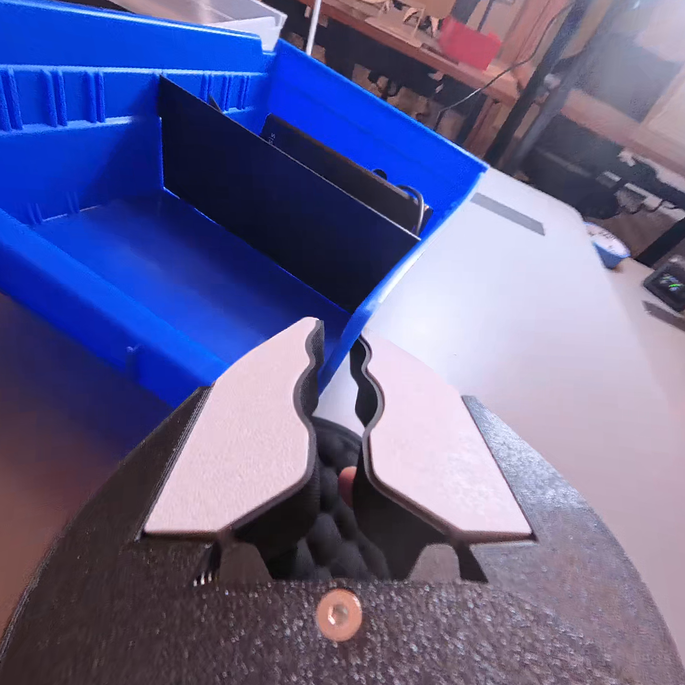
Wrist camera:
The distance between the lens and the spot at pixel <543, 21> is 2082 mm.
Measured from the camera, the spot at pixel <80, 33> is 190 mm away.
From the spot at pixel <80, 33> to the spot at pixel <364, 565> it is 287 mm.
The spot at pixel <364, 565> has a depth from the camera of 164 mm.
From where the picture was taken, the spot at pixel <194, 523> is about 64 mm away.
